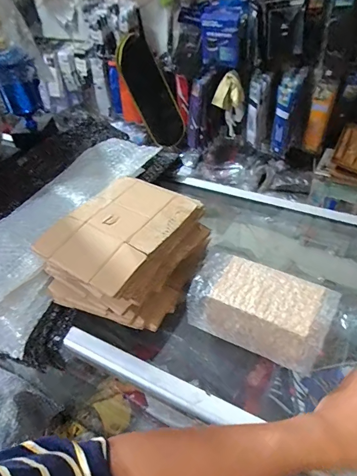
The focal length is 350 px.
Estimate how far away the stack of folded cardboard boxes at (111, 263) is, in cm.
55.7
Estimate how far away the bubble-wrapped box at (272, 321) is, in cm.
47.1
